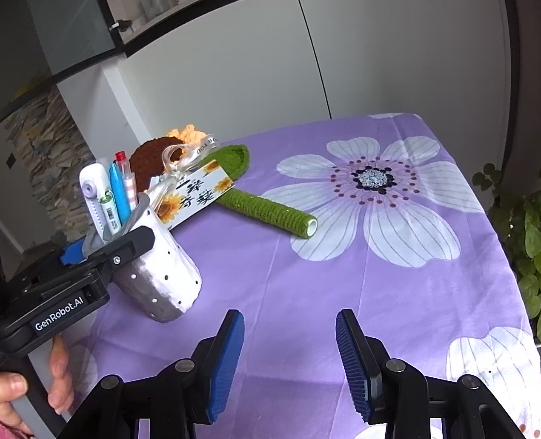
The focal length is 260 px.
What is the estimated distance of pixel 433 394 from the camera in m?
0.058

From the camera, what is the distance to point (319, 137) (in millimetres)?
403

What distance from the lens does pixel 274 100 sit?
2.110 ft

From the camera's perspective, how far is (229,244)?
0.897 ft

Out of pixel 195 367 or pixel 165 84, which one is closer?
pixel 195 367

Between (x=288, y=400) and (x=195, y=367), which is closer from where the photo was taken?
(x=195, y=367)

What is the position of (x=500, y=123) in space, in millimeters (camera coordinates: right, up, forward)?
(651, 310, 503)

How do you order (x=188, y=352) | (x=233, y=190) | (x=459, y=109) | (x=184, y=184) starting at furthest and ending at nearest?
(x=459, y=109)
(x=184, y=184)
(x=233, y=190)
(x=188, y=352)

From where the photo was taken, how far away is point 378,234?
0.219m

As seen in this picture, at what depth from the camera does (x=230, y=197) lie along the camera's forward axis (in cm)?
29.6

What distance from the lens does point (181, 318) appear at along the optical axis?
0.713ft

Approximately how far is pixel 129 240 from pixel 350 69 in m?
0.616

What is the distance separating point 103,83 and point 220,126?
401mm

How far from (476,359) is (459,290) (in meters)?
0.056

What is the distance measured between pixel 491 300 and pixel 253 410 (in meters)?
0.187

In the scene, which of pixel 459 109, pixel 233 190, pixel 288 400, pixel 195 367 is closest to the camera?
pixel 195 367

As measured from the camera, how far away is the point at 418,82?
522 millimetres

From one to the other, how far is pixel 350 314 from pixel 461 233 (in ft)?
0.530

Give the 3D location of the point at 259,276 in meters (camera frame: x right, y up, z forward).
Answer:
(-0.010, -0.050, 0.227)

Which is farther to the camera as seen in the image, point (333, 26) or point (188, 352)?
point (333, 26)

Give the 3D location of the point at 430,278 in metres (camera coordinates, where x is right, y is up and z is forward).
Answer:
(0.121, -0.043, 0.169)

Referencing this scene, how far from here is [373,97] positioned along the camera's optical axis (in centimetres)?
58.5

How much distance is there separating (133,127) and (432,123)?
0.856m
